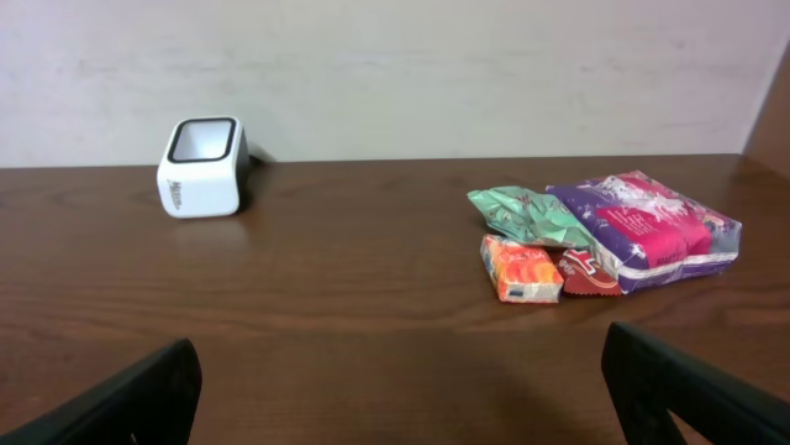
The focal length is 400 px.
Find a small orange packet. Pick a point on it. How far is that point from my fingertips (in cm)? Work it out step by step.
Where the fingertips would meet: pixel (390, 368), depth: about 9.5 cm
Small orange packet: pixel (520, 266), depth: about 34.5 cm
Forward = object depth - fingertip depth = 34.5 - 9.5 = 25.0 cm
Right of the fingertips: about 11.1 cm
Down from the fingertips: about 0.4 cm
Distance = sqrt(forward^2 + right^2 + down^2) = sqrt(25.0^2 + 11.1^2 + 0.4^2) = 27.4 cm
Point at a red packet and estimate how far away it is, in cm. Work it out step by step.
Pixel: (588, 282)
Edge pixels: (590, 255), (590, 294)
Apparent span = 294 - 255 = 39 px
Actual span: about 3.4 cm
Distance from the camera = focal length * actual span / apparent span = 400 * 3.4 / 39 = 34.9 cm
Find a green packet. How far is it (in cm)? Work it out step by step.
Pixel: (525, 214)
Edge pixels: (473, 203), (588, 232)
Apparent span = sqrt((588 - 473)^2 + (232 - 203)^2) = 119 px
Actual span: about 10.7 cm
Distance from the camera = focal length * actual span / apparent span = 400 * 10.7 / 119 = 36.0 cm
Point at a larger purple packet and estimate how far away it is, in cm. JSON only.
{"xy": [668, 240], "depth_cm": 33.3}
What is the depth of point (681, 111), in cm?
58.5
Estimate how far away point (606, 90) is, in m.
0.566
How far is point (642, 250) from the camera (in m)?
0.326
